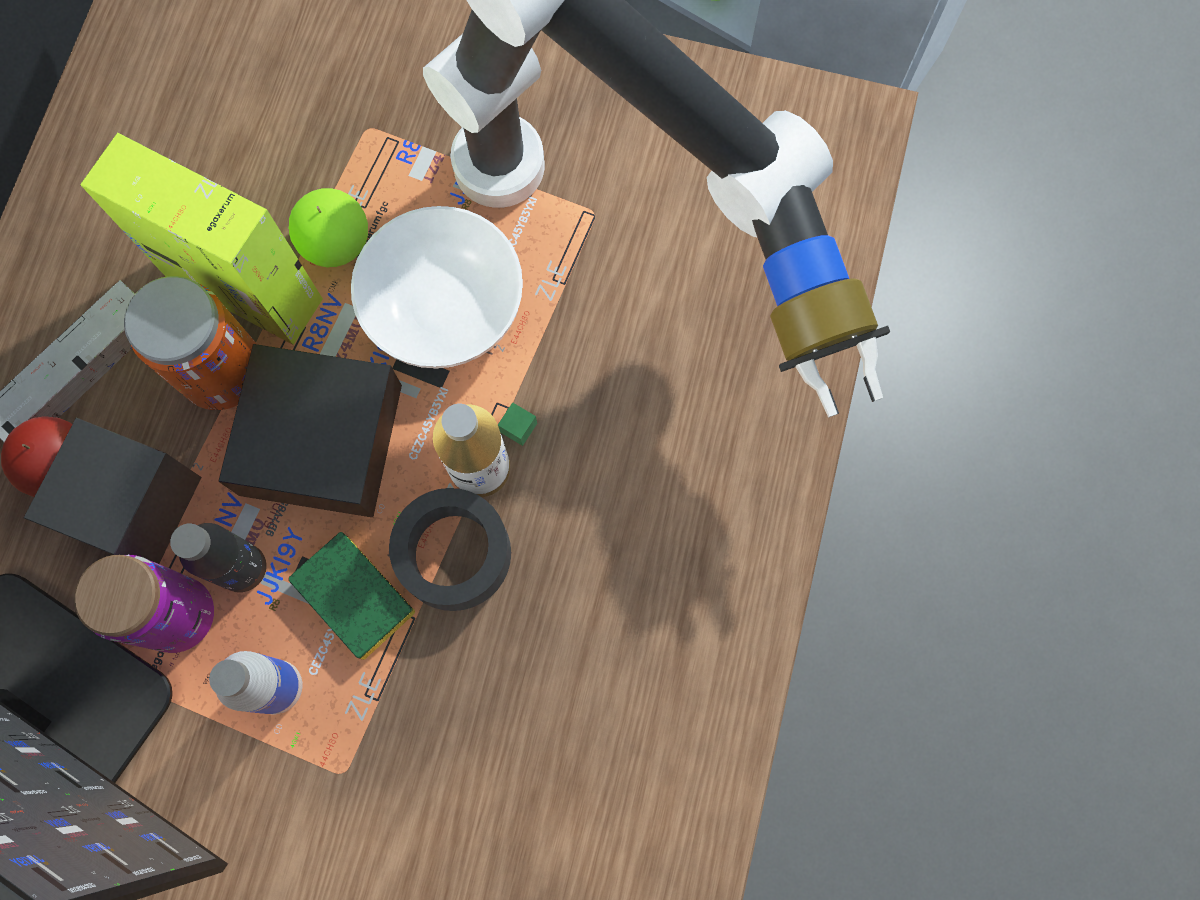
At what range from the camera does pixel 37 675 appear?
3.609ft

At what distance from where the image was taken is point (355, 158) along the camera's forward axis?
4.086 ft

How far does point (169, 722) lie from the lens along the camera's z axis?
1.099m

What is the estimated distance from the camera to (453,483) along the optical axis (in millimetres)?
1155

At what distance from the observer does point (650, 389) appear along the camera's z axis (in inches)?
46.43

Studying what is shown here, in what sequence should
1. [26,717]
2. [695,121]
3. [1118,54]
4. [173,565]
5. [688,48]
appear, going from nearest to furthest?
[695,121] → [26,717] → [173,565] → [688,48] → [1118,54]

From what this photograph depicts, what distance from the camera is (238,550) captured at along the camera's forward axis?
104.8 centimetres

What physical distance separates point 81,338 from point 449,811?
0.591 m

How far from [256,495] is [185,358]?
16.2 centimetres

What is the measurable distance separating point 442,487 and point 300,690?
9.29 inches

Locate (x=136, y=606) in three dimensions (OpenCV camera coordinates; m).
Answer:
(-0.390, 0.132, 0.975)

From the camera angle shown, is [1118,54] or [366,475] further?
[1118,54]

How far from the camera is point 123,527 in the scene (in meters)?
1.044

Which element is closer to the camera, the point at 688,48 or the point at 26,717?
the point at 26,717

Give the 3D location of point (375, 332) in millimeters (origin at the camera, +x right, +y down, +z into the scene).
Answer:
(-225, -118, 1161)

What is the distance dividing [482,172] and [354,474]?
0.347m

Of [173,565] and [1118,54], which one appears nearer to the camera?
[173,565]

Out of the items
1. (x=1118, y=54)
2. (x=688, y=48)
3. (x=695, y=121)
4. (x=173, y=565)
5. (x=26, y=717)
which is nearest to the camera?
(x=695, y=121)

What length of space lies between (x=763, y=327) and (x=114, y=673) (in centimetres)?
72.1

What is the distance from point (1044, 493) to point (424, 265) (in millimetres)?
1089

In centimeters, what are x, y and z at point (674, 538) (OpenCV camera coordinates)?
(7.3, 8.7, 114.1)

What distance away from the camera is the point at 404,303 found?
119.8 centimetres

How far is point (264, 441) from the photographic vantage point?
43.26 inches
